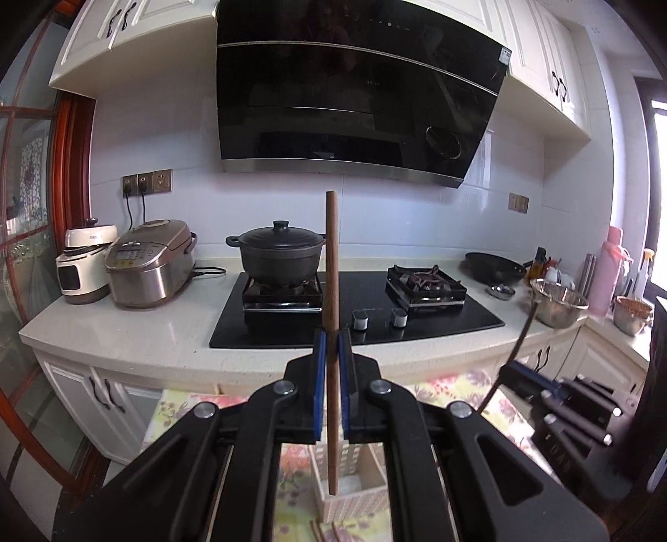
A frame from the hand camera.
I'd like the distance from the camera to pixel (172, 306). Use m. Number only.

0.641

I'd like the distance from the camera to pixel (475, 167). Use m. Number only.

0.991

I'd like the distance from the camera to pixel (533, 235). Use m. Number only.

1.179

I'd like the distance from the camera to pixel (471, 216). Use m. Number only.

1.074

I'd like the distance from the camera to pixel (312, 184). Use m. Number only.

0.922

